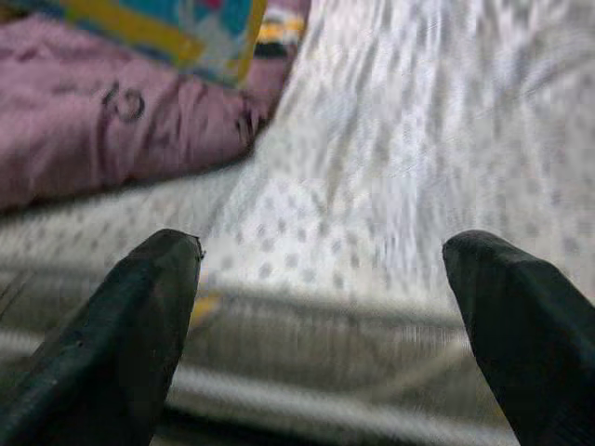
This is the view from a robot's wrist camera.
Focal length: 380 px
closest between the spot at x=331, y=245 and the spot at x=323, y=59:
The spot at x=331, y=245
the spot at x=207, y=61 to the spot at x=396, y=309 depth separation:
4 centimeters
closer one (the spot at x=388, y=316, the spot at x=60, y=218):
The spot at x=388, y=316
estimated depth of the spot at x=436, y=65:
38 centimeters
point-to-point distance the spot at x=60, y=218–the spot at x=388, y=316:
27 centimeters
3D dist the spot at x=207, y=61 to the spot at x=323, y=59:
21 centimeters
